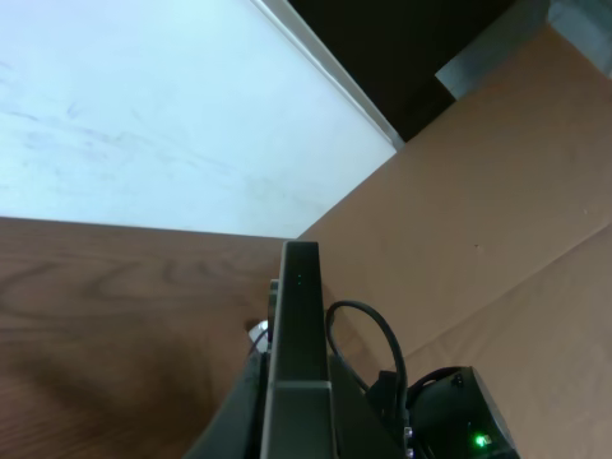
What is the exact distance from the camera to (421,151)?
3.282 ft

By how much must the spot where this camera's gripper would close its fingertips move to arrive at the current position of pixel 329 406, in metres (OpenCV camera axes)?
(0.005, -0.005, -0.027)

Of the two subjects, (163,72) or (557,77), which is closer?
(163,72)

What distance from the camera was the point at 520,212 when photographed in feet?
2.914

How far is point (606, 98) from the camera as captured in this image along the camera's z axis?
2.692 ft

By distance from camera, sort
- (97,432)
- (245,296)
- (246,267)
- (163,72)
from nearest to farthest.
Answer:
(97,432)
(163,72)
(245,296)
(246,267)

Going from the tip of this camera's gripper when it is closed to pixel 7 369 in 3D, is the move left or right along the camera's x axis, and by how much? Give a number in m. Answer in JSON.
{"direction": "left", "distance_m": 0.263}

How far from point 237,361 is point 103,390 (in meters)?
0.227

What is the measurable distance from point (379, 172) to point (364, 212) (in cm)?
10.7

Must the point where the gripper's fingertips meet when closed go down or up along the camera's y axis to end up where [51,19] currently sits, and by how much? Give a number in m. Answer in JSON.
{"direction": "up", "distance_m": 0.200}

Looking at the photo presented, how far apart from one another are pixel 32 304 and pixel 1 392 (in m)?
0.098

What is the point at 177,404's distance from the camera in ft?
1.584

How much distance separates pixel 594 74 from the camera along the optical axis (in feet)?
2.723

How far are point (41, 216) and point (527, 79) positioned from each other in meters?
0.938

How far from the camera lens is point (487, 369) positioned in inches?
35.46

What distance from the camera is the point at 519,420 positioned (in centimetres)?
86.7

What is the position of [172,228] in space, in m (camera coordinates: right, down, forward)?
(-0.229, -0.001, 0.712)

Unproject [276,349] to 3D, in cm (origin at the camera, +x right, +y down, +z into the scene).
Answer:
(-0.6, 2.3, 8.0)

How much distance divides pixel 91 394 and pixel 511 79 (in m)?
0.964

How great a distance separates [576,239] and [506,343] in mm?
262

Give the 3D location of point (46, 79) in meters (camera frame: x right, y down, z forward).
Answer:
(-0.229, -0.132, 0.362)

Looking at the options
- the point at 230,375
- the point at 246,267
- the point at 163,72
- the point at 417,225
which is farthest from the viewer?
the point at 417,225

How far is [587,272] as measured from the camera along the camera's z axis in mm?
829

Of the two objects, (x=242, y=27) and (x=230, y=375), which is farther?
(x=230, y=375)

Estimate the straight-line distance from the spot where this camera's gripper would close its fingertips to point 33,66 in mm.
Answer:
381

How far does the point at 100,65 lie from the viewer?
1.249ft

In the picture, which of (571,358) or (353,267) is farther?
(353,267)
